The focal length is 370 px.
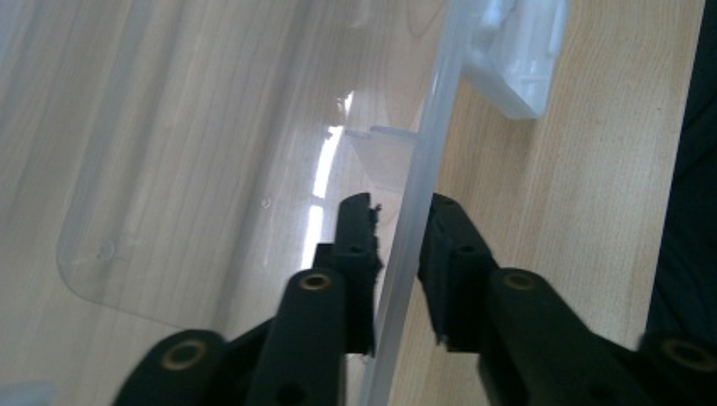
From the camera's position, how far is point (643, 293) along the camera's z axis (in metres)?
0.163

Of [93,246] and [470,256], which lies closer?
[470,256]

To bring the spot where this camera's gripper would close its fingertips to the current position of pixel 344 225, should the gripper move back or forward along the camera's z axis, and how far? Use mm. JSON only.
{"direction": "back", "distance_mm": 24}

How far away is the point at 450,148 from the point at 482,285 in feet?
0.373

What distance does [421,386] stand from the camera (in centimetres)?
17.0

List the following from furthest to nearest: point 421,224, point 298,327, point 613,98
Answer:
point 613,98 → point 421,224 → point 298,327

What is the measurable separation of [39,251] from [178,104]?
0.110m

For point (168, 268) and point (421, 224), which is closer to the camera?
point (421, 224)

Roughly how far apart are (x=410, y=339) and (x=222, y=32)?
0.614 feet

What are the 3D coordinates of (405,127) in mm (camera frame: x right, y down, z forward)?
(23, -38, 184)

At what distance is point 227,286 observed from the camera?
0.185m

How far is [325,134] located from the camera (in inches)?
7.38

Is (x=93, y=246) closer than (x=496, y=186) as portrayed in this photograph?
No

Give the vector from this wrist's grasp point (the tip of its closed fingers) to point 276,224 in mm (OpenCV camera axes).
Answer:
(-51, 3, 72)

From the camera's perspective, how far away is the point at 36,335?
192 millimetres

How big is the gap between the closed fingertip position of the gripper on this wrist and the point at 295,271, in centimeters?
8.4

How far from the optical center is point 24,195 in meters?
0.202

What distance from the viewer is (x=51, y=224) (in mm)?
199

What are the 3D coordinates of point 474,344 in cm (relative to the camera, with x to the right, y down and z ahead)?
(2.5, 3.0, 7.8)

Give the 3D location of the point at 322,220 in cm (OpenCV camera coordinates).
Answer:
(-1.8, 0.9, 18.3)

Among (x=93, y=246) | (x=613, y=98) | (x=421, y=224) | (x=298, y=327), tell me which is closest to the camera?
(x=298, y=327)

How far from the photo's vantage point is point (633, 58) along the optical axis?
0.173 meters

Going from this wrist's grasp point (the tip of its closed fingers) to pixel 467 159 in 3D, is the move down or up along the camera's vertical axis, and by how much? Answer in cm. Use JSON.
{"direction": "up", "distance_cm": 2.8}

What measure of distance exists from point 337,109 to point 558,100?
10.8cm

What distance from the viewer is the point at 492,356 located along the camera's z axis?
6.9 cm

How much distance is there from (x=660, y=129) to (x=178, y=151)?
23.8cm

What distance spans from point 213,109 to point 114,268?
0.099 meters
